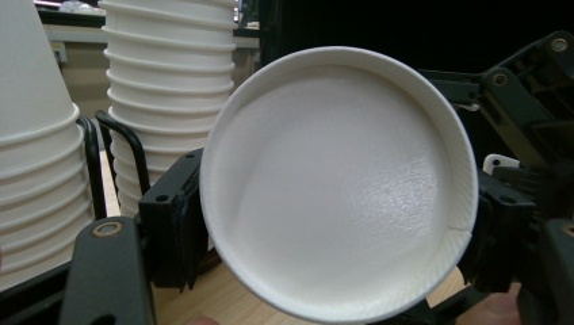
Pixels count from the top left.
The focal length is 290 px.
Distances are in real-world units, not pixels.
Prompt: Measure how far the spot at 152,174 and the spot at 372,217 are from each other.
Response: About 17.1 cm.

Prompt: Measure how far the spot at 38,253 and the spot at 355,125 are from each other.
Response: About 18.1 cm.

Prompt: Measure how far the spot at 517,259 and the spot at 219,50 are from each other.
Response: About 18.5 cm.

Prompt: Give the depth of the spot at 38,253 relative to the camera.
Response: About 15.8 cm.

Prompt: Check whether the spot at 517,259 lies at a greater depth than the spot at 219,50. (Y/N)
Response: N.

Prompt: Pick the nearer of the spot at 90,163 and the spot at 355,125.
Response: The spot at 355,125.

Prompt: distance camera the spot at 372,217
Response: About 8.2 cm.

